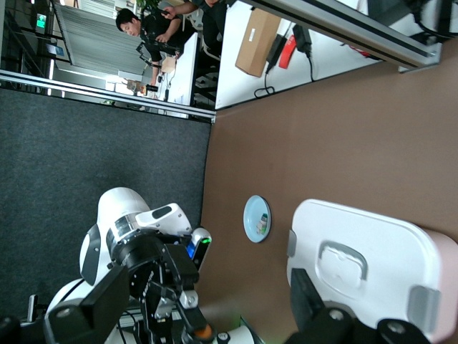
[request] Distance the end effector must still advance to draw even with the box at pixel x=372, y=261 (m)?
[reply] 0.306 metres
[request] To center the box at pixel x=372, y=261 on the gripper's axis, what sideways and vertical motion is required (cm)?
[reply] right 26.4 centimetres and down 13.3 centimetres
